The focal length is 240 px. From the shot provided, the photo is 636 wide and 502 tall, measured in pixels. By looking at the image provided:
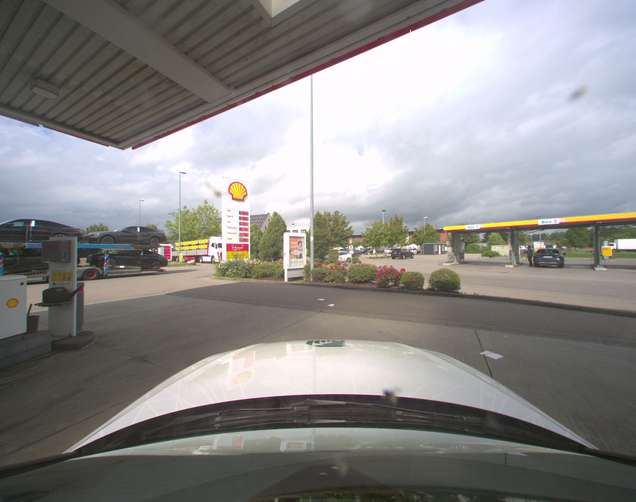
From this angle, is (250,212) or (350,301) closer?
(350,301)

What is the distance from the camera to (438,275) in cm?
835

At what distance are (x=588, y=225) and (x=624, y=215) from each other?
6.13 m

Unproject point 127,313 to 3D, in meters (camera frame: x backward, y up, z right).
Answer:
(-6.39, -1.71, -5.22)

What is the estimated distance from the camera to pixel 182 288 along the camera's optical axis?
36.9 ft

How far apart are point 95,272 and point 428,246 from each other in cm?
5011

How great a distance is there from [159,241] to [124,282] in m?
5.77

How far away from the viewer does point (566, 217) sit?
17.0 m

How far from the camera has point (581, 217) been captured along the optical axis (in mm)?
16477

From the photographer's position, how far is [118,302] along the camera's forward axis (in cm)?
805

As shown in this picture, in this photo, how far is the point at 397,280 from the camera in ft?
31.3

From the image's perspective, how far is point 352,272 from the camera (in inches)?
413

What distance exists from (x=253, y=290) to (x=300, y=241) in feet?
15.4

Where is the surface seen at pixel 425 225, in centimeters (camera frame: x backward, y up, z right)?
(-5515, 553, 2389)

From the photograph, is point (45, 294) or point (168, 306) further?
point (168, 306)

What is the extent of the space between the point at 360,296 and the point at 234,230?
12572 millimetres

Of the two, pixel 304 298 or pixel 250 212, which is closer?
pixel 304 298

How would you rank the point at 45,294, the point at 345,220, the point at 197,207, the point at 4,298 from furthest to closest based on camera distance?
the point at 197,207
the point at 345,220
the point at 45,294
the point at 4,298

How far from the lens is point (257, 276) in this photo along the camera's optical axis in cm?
1371

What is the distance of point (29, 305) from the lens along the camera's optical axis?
350 centimetres

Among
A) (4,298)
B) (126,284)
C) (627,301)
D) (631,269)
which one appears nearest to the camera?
(4,298)

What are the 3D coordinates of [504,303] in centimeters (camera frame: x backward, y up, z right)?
(-672, -149, 515)

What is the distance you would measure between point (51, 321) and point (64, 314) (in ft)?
0.65
